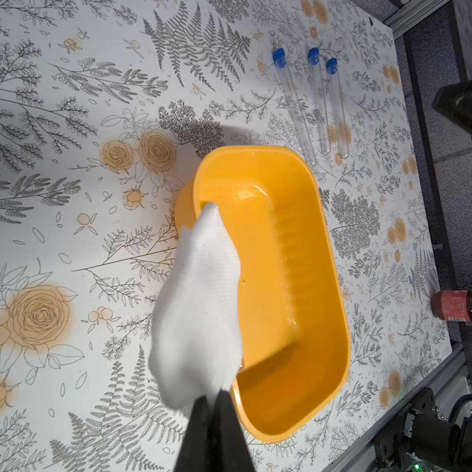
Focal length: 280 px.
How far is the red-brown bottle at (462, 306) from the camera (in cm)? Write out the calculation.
Actual size ≈ 5.6 cm
Edge pixels: (462, 321), (463, 290)
Size in the image = sqrt((463 - 462)^2 + (321 - 290)^2) = 31 px
Distance = focal length * actual size / size in the image = 280 * 5.6 / 31 = 50.6 cm
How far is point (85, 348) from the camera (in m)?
0.223
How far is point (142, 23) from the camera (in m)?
0.289
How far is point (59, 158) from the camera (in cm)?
23.1
